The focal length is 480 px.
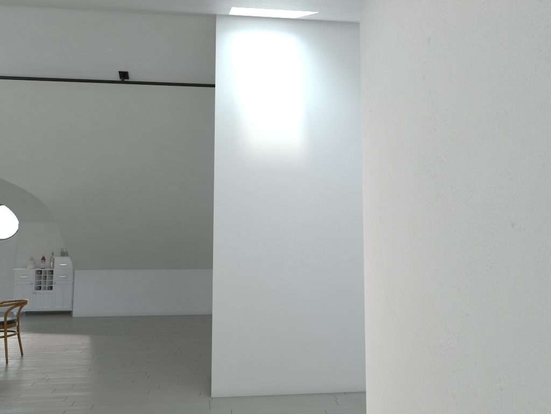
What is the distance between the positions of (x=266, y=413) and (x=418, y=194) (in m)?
3.35

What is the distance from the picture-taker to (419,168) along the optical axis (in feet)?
4.85

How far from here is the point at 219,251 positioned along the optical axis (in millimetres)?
4729

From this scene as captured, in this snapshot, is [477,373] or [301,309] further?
[301,309]

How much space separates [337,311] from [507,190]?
398 centimetres

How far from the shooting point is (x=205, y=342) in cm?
702

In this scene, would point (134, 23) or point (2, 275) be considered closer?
point (134, 23)

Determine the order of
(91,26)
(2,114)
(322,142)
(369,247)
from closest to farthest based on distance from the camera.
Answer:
(369,247)
(322,142)
(91,26)
(2,114)

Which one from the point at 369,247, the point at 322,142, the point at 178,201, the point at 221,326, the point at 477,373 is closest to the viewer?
the point at 477,373

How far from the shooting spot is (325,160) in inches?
195

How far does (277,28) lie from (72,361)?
184 inches

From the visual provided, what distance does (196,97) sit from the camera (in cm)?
653

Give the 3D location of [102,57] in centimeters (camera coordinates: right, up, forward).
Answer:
(-217, 169, 598)

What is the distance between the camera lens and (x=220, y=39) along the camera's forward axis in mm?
4939

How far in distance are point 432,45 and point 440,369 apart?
0.92m

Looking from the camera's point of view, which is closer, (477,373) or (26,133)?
(477,373)

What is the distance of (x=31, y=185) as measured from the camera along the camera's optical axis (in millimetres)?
7559

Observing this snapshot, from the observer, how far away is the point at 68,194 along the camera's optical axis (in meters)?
7.78

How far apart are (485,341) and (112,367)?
5445mm

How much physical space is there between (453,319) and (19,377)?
5439 mm

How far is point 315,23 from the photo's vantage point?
5080mm

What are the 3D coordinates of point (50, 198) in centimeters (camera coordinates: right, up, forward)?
(-369, -9, 781)

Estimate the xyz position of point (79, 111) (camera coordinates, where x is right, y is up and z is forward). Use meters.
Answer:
(-2.70, 1.11, 6.57)
